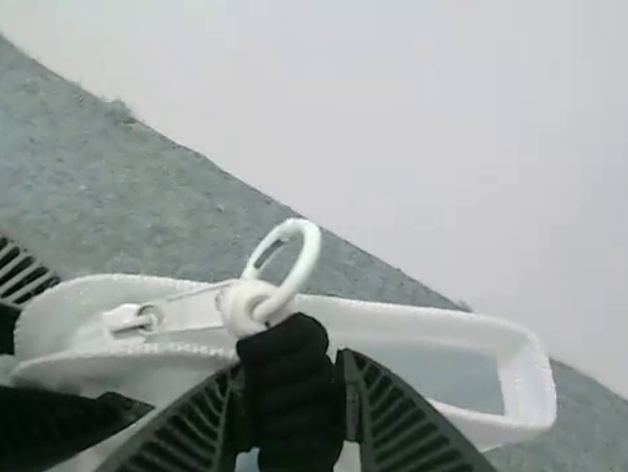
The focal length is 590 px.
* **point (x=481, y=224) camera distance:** 48.8cm.
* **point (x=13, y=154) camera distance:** 48.2cm.
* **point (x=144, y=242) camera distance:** 44.0cm.
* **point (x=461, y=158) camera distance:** 47.9cm.
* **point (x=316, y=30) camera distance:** 48.9cm.
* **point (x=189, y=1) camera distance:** 52.8cm.
